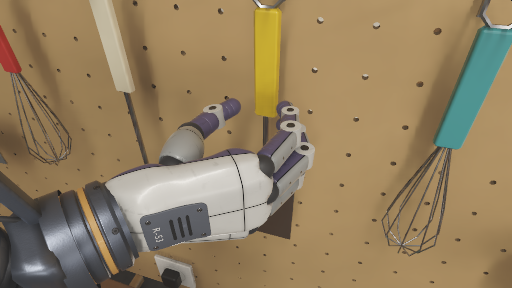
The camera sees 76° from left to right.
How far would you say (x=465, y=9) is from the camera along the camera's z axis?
0.26 meters

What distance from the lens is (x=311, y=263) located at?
535mm

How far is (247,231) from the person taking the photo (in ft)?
0.79

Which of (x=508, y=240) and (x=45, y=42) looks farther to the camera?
(x=45, y=42)

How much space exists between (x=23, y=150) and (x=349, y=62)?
605 mm

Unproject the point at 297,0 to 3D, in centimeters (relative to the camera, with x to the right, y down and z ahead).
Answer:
(3.8, -13.1, 30.0)

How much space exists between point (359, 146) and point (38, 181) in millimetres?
632

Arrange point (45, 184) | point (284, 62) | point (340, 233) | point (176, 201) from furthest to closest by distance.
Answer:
point (45, 184)
point (340, 233)
point (284, 62)
point (176, 201)

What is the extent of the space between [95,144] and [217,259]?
11.89 inches

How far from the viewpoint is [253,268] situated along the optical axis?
601mm

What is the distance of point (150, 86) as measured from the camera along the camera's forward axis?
0.42 meters

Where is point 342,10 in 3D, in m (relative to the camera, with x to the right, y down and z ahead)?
(0.077, -0.119, 0.293)

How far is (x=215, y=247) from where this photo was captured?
59.9cm

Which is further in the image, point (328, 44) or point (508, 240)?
point (508, 240)

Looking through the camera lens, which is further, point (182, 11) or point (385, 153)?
point (385, 153)

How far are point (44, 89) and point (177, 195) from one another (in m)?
0.41

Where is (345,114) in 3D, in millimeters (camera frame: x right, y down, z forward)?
(97, -32, 354)

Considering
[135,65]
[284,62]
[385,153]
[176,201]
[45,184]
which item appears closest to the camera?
[176,201]

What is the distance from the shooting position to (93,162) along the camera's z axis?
1.836 feet

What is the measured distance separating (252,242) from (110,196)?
39.1cm

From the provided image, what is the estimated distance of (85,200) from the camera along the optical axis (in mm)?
188

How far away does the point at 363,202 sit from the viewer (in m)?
0.42

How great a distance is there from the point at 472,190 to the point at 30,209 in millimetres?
403
